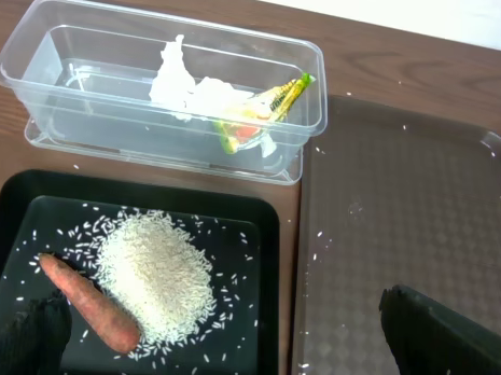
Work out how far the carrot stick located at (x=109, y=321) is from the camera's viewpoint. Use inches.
Around 11.8 inches.

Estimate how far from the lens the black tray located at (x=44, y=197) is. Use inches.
About 14.6 inches from the camera.

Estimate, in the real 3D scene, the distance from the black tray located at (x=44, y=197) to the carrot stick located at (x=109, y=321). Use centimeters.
Looks like 15.6 centimeters.

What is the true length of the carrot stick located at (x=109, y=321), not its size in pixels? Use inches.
around 4.9 inches

